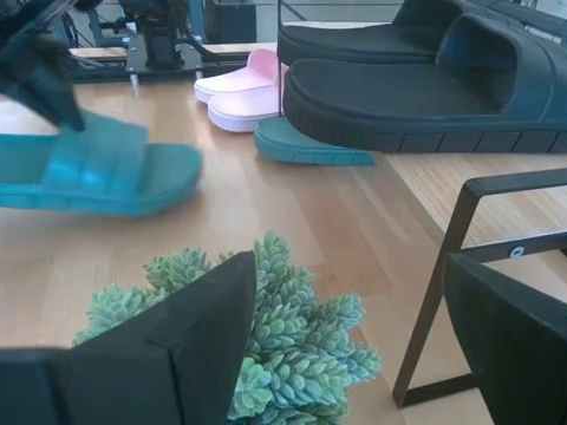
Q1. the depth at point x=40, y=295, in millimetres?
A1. approximately 335 millimetres

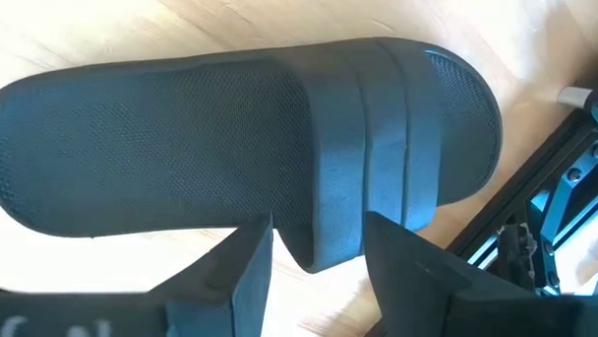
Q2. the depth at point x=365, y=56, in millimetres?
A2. approximately 149 millimetres

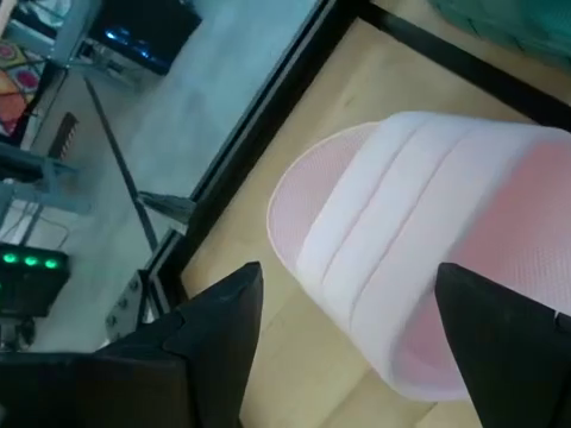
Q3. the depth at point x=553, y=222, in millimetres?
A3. approximately 118 millimetres

